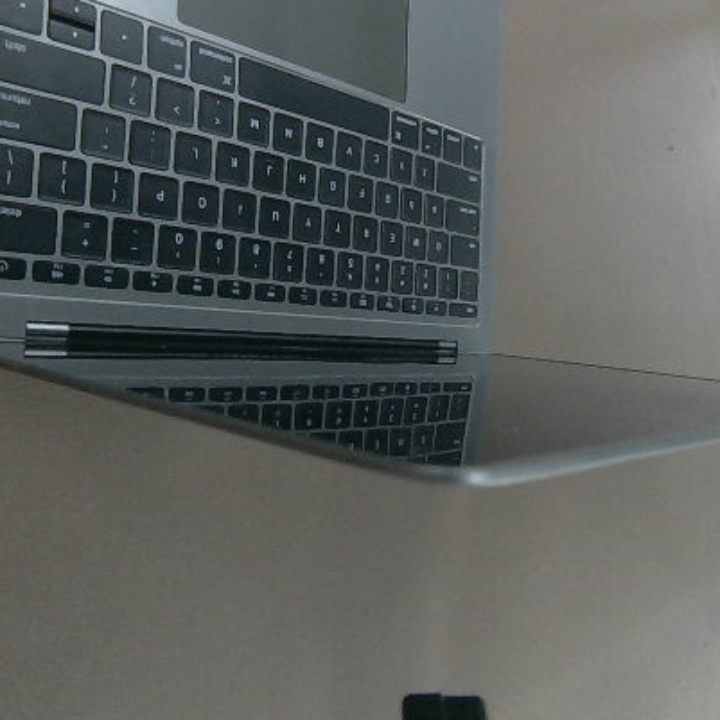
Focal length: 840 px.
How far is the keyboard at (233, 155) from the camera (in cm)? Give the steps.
True span ≈ 10.4 cm
Opposite edges: (222, 305), (241, 55)
Span in pixels = √((241 - 222)² + (305 - 55)²) = 251 px
Depth = focal length × true span / span in pixels = 840 × 10.4 / 251 = 34.8 cm
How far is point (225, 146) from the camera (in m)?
0.340
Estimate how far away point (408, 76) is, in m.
0.429
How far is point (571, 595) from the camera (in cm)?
55.9
